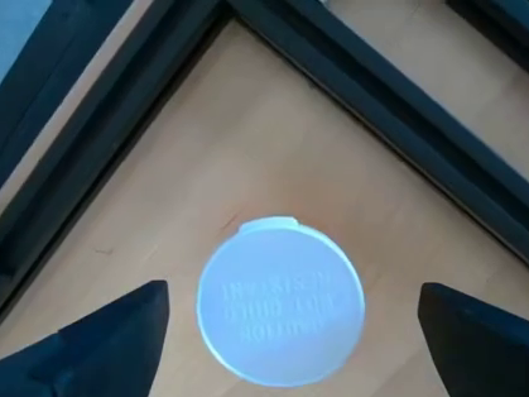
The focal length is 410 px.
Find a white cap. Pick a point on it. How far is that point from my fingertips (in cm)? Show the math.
Where the fingertips would meet: pixel (299, 295), depth ≈ 10.9 cm
White cap: pixel (280, 291), depth ≈ 10.6 cm
Ahead = object depth - fingertip depth = 10.6 - 10.9 = -0.3 cm
Right of the fingertips ≈ -0.5 cm
Down from the fingertips ≈ -0.2 cm
Distance = sqrt(ahead^2 + right^2 + down^2) = sqrt((-0.3)^2 + (-0.5)^2 + (-0.2)^2) = 0.6 cm
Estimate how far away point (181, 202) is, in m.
0.17
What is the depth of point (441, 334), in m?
0.10
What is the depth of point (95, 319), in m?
0.08
